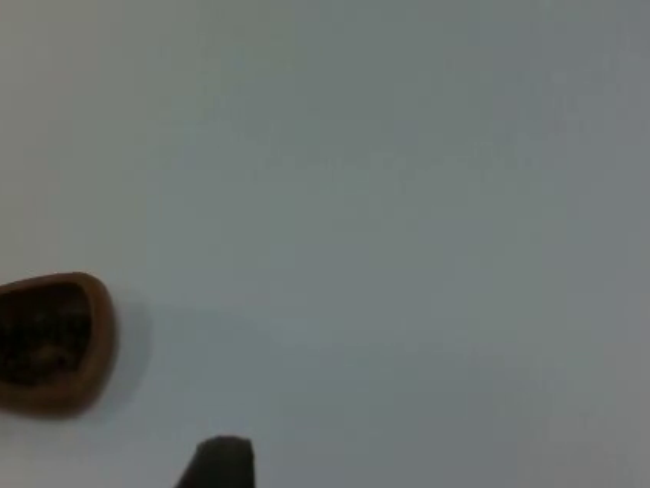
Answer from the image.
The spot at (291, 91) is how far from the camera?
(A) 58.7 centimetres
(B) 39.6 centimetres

(A) 58.7 centimetres

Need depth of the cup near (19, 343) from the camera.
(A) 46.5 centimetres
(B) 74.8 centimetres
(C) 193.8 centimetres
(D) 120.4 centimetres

(A) 46.5 centimetres

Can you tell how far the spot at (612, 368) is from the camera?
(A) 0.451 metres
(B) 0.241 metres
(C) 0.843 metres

(A) 0.451 metres

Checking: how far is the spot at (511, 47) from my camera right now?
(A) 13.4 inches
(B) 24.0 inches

(B) 24.0 inches

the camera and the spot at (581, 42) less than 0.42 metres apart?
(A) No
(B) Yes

(A) No

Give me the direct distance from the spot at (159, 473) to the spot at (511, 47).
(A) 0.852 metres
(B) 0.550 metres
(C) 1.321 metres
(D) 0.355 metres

(D) 0.355 metres

